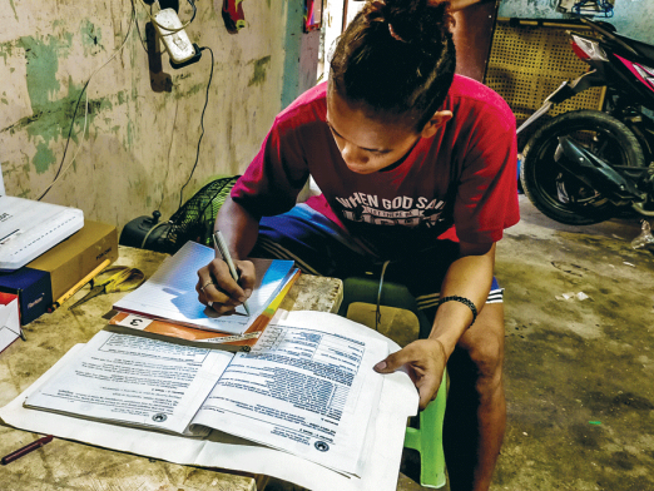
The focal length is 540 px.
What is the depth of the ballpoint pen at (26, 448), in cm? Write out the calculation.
Opposite edges: (0, 463), (53, 436)
True span parallel to the image plane ≈ 6.9 cm
Apparent span = √((53 − 0)² + (463 − 436)²) = 59 px
Distance from the camera = focal length × true span / apparent span = 540 × 6.9 / 59 = 63.2 cm
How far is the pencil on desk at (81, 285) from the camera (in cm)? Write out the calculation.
Opposite edges: (49, 311), (110, 260)
True span parallel to the image plane ≈ 14.4 cm
Apparent span = √((110 − 49)² + (311 − 260)²) = 80 px
Distance from the camera = focal length × true span / apparent span = 540 × 14.4 / 80 = 97.2 cm
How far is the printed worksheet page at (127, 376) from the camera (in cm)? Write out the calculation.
Opposite edges: (24, 404), (232, 354)
True span parallel to the image plane ≈ 28.7 cm
Apparent span = √((232 − 24)² + (404 − 354)²) = 214 px
Distance from the camera = focal length × true span / apparent span = 540 × 28.7 / 214 = 72.4 cm
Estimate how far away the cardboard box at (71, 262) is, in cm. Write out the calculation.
Opposite edges: (115, 226), (53, 305)
True span parallel to the image plane ≈ 18.1 cm
Apparent span = √((115 − 53)² + (305 − 226)²) = 100 px
Distance from the camera = focal length × true span / apparent span = 540 × 18.1 / 100 = 97.7 cm
